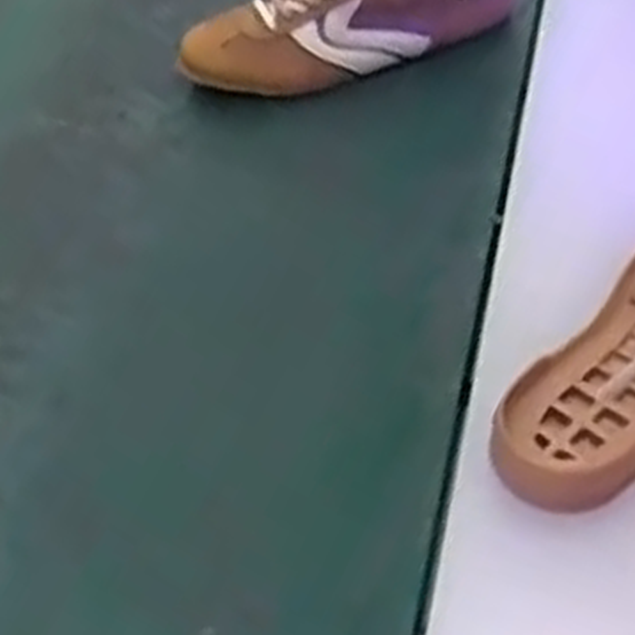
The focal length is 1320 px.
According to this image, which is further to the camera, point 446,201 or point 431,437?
point 446,201

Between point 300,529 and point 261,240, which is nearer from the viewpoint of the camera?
point 300,529

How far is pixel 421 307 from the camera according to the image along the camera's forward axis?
878 mm

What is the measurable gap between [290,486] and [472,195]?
272 mm

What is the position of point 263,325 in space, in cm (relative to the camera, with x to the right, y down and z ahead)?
(-3.6, 0.5, 87.2)

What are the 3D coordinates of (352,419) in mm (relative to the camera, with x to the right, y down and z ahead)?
(21, 62, 808)

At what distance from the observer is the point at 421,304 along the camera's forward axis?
87.9 centimetres

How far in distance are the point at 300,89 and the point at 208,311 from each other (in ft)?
0.827

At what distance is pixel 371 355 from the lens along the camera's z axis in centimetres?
85.2

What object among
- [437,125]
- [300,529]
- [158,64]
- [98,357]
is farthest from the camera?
[158,64]

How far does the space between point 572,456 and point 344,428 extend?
0.144 m

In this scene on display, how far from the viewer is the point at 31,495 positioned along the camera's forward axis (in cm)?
80.3

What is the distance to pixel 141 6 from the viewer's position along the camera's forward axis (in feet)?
3.772

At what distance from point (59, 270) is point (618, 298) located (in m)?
0.383

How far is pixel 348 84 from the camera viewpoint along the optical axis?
3.430 ft

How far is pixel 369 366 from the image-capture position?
33.26 inches

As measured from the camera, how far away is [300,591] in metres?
0.737

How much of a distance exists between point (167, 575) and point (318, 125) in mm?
392

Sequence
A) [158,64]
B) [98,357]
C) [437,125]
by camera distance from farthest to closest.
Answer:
[158,64]
[437,125]
[98,357]

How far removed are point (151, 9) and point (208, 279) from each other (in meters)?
0.354

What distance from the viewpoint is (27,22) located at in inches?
47.30

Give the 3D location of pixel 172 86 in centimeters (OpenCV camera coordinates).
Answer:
(-12.0, -19.2, 108.3)

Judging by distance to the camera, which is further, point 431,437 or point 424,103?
point 424,103
